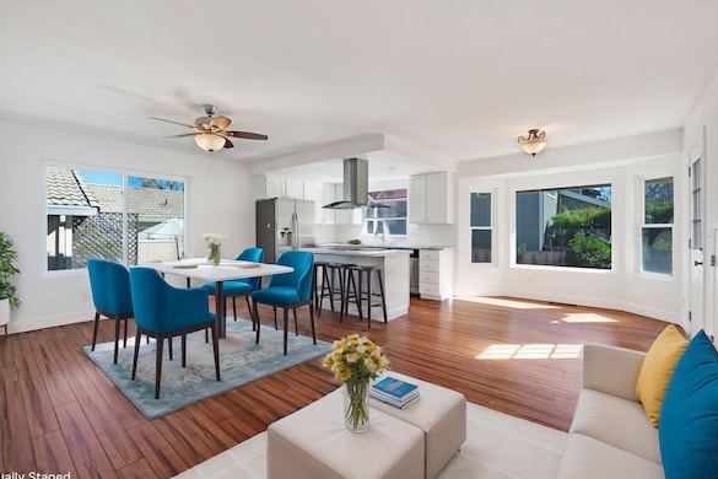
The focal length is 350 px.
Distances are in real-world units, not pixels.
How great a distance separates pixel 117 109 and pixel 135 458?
3437 mm

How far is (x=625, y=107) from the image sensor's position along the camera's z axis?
3.72 metres

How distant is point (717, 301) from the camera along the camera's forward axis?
2.88 meters

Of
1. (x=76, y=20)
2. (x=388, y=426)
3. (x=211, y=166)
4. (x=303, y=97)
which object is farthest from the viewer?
(x=211, y=166)

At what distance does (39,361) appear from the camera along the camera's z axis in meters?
3.18

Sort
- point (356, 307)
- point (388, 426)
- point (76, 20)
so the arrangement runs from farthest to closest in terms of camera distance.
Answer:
point (356, 307) → point (76, 20) → point (388, 426)

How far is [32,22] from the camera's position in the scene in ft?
7.11

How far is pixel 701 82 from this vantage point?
3116 millimetres

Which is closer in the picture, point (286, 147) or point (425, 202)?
point (286, 147)

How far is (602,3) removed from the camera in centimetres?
203

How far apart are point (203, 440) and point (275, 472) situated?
783 mm

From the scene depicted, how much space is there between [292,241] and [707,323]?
5597 mm

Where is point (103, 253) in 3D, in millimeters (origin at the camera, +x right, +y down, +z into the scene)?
(-3650, 202, 4939)

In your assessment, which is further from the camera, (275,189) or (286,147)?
(275,189)

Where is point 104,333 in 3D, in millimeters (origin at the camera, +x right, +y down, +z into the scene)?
(-2986, 1102, 4058)

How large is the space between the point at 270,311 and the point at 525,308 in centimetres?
395

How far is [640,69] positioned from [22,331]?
6830 millimetres

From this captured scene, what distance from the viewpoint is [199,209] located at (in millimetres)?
5877

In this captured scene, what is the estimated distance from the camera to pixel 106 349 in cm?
348

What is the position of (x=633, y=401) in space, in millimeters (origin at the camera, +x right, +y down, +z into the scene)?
(1385, 814, 1806)

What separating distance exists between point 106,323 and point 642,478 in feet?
17.6

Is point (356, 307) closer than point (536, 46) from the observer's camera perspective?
No

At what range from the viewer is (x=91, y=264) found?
3.16m
